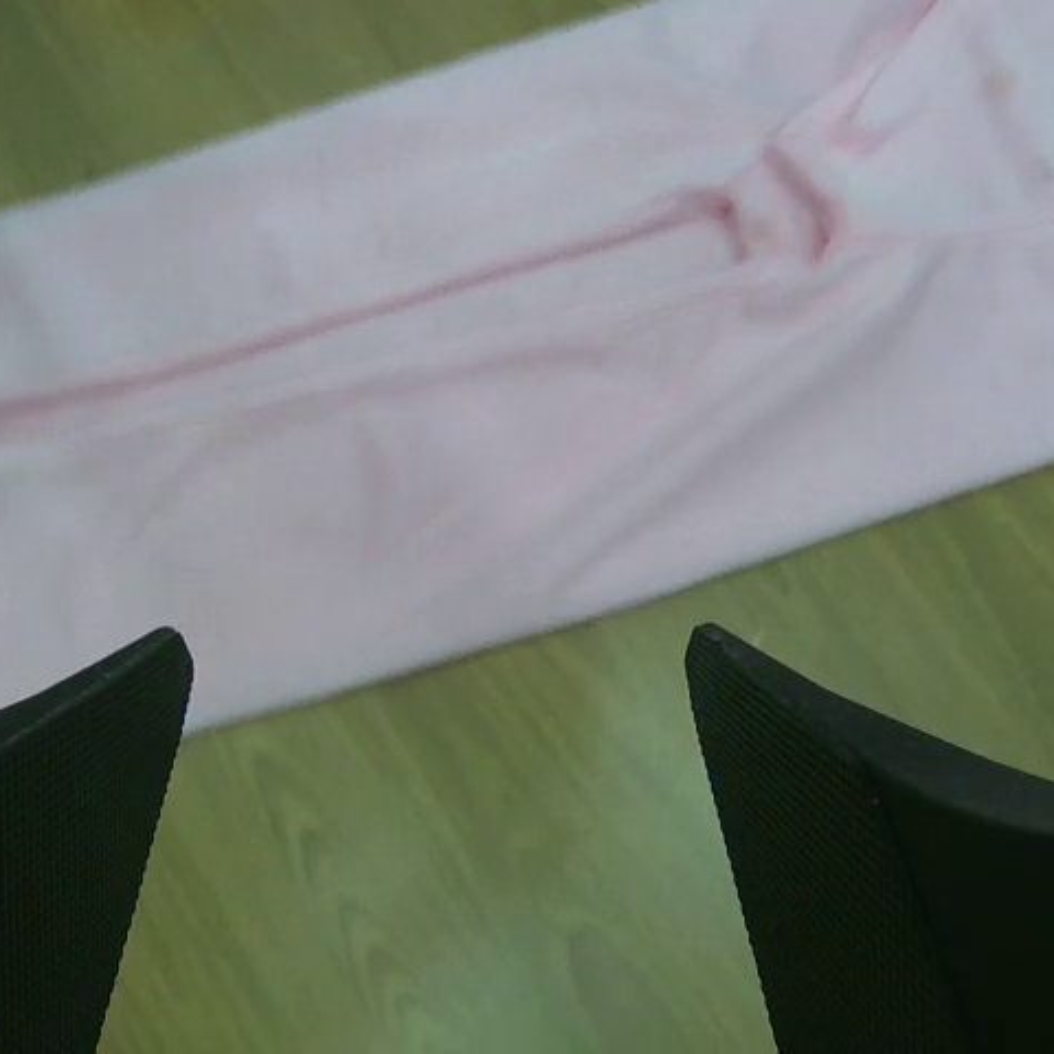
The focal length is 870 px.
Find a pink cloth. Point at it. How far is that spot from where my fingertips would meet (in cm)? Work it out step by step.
Where the fingertips would meet: pixel (431, 646), depth: about 14.9 cm
Pink cloth: pixel (552, 330), depth: about 34.4 cm
Ahead = object depth - fingertip depth = 34.4 - 14.9 = 19.5 cm
Right of the fingertips: about 4.0 cm
Down from the fingertips: about -10.0 cm
Distance = sqrt(ahead^2 + right^2 + down^2) = sqrt(19.5^2 + 4.0^2 + (-10.0)^2) = 22.3 cm
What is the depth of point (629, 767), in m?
0.327
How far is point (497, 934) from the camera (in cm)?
32.4
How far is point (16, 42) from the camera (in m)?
0.387
